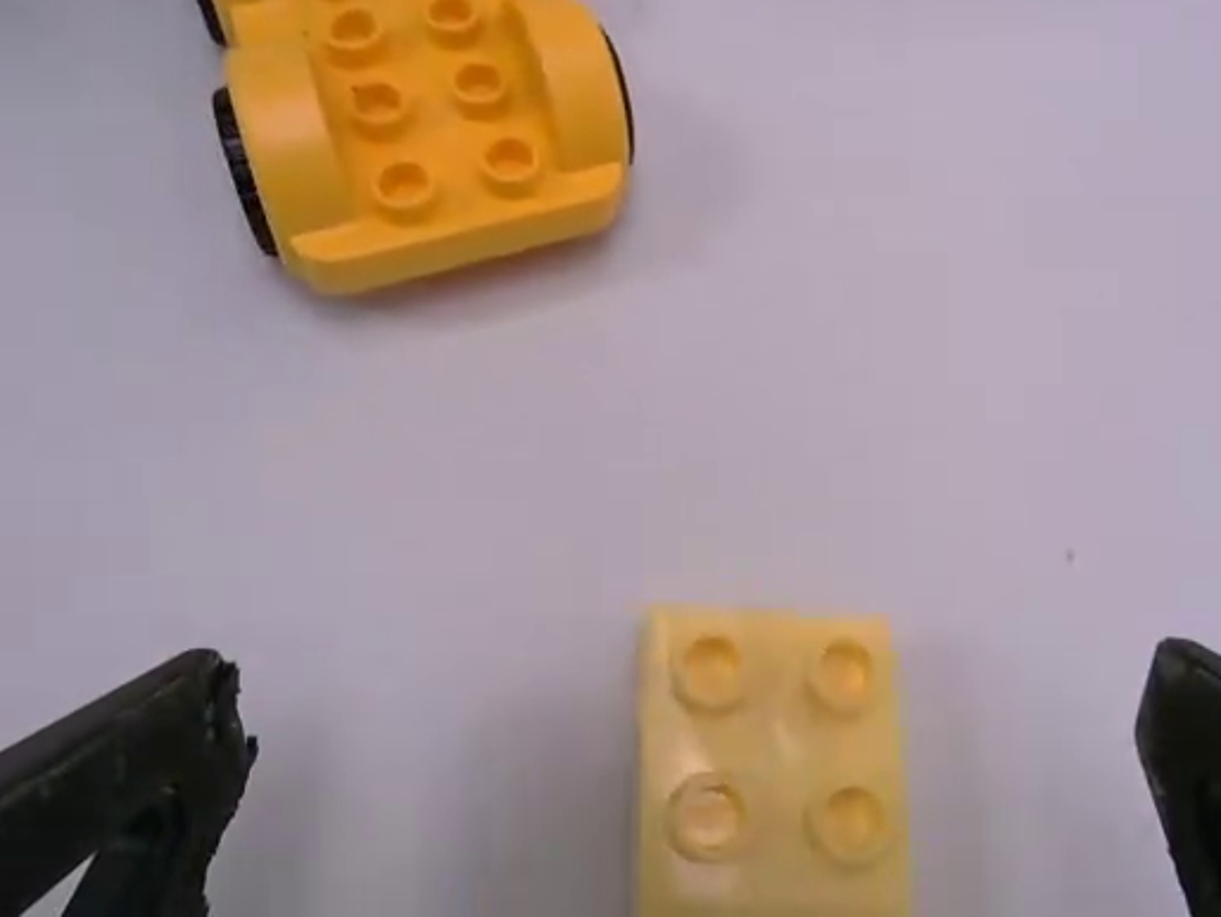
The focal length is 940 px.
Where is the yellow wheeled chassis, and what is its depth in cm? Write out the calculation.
Pixel: (416, 67)
Edge pixels: (227, 81), (579, 2)
Size in pixels = √((579 − 227)² + (81 − 2)²) = 361 px
Actual size ≈ 5.4 cm
Depth = focal length × actual size / size in pixels = 940 × 5.4 / 361 = 14.1 cm
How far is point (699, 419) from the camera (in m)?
0.15
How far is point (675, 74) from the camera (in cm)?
18.6
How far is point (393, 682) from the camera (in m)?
0.13
